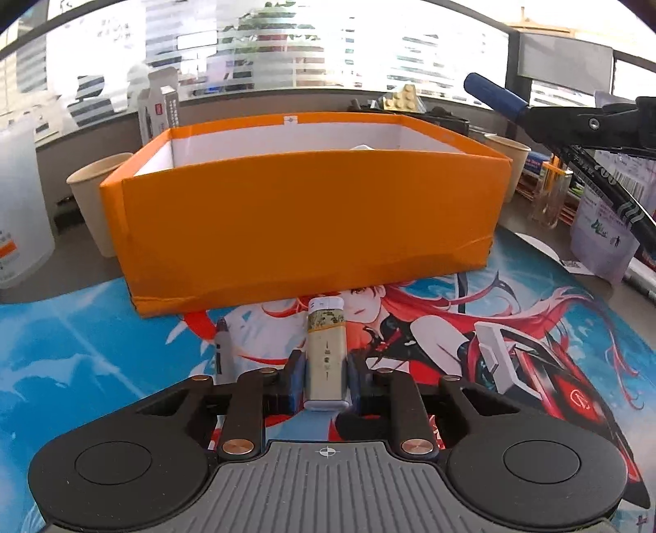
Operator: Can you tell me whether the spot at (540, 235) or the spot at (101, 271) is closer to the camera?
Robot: The spot at (101, 271) is nearer.
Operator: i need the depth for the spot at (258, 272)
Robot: Depth: 0.192 metres.
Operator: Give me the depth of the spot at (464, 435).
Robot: Roughly 0.064 metres from the viewpoint.
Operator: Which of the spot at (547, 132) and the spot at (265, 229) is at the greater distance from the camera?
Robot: The spot at (265, 229), I'd say.
